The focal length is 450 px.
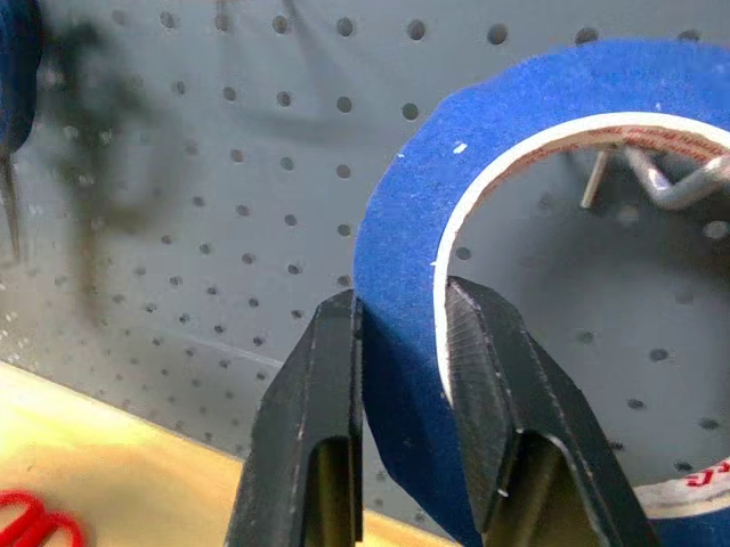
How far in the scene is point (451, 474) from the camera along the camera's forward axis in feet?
0.275

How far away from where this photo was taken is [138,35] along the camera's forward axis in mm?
196

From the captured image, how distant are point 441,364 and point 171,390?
26.4 centimetres

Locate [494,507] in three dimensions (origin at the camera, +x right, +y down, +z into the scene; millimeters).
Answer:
(20, 34, 65)

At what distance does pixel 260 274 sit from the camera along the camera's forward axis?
0.751 ft

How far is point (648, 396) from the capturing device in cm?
17.2

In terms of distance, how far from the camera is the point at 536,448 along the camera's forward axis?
0.060 m

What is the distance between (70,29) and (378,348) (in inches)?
8.68

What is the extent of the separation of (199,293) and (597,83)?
0.708 ft

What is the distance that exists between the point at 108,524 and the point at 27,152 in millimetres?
214

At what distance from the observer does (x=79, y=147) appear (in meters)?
0.235

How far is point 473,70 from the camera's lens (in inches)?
6.08

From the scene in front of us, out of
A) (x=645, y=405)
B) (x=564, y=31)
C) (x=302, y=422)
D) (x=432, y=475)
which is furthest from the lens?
(x=645, y=405)

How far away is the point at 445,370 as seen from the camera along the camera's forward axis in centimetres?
8.9

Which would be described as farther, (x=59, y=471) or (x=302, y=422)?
(x=59, y=471)

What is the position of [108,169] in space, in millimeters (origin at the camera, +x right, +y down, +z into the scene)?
(-131, -55, 235)

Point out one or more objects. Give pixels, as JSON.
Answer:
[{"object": "thin metal hook", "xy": [671, 198]}]

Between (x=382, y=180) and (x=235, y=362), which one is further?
(x=235, y=362)
